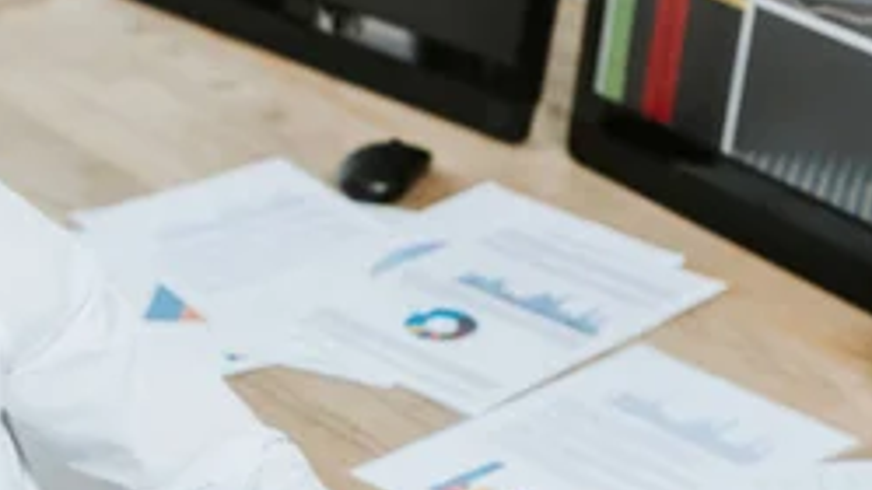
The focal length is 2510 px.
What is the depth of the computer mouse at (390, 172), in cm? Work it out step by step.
Endpoints: (337, 172), (429, 172)
True span ≈ 9.1 cm
Span in pixels = 429 - 337 = 92 px
Distance from the camera = focal length * true span / span in pixels = 2510 * 9.1 / 92 = 248.3 cm
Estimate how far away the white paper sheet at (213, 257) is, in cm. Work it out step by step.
Endpoints: (79, 233), (391, 233)
True span ≈ 29.8 cm
Span in pixels = 391 - 79 = 312 px
Distance from the camera = focal length * true span / span in pixels = 2510 * 29.8 / 312 = 239.7 cm
